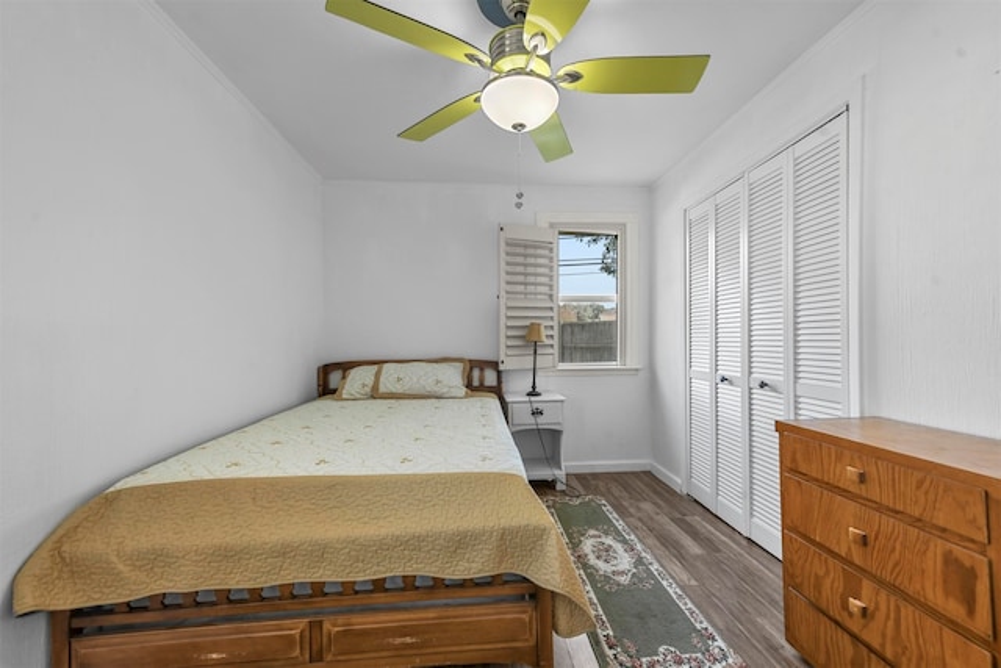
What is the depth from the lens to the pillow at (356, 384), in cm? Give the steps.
Opposite edges: (335, 397), (377, 365)
Actual size parallel to the image plane ≈ 40.0 cm
Size in pixels = √((377 - 335)² + (397 - 365)²) = 53 px
Focal length ≈ 450 px
Distance = focal length · actual size / size in pixels = 450 · 40.0 / 53 = 339.6 cm
